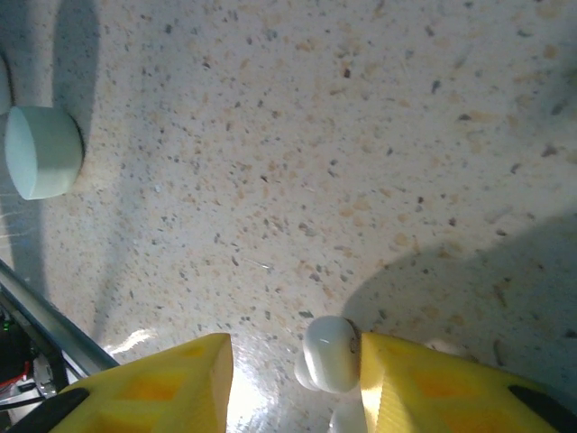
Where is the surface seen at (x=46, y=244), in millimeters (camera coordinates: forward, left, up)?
(279, 195, -19)

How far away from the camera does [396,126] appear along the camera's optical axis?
0.266 feet

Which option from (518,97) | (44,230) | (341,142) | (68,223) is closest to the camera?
(518,97)

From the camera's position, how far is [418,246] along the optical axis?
0.276ft

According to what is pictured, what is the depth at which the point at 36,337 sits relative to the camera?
1.141ft

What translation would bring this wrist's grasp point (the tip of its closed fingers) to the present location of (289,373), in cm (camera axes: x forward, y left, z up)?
(3.1, 0.1, -2.0)

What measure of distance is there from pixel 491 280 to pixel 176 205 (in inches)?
4.60

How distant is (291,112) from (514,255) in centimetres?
6.5

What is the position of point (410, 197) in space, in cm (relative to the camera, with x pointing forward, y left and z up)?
(8.3, -2.8, 0.5)

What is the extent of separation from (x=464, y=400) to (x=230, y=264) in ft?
0.29

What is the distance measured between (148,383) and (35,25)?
224 mm

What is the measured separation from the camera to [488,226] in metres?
0.07

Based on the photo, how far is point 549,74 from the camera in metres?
0.06

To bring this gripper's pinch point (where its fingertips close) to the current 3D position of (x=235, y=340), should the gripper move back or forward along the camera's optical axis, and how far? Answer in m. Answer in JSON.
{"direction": "forward", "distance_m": 0.048}

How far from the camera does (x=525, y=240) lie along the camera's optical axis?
7.0 cm

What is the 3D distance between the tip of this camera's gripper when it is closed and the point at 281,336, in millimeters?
30

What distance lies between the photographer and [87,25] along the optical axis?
0.16 meters

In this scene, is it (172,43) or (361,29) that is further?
(172,43)

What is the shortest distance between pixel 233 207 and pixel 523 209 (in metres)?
0.09

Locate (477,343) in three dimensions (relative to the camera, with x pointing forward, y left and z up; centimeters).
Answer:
(8.0, -4.3, -2.8)

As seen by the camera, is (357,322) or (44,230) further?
(44,230)

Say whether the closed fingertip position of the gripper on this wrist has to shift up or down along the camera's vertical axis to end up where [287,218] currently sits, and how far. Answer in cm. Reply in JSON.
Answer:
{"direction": "up", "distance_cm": 3.5}

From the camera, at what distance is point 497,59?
0.216ft

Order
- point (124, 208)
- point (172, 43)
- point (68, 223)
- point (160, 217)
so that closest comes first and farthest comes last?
point (172, 43), point (160, 217), point (124, 208), point (68, 223)

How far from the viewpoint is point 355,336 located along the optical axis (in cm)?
10.1

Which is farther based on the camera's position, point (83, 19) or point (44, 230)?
point (44, 230)
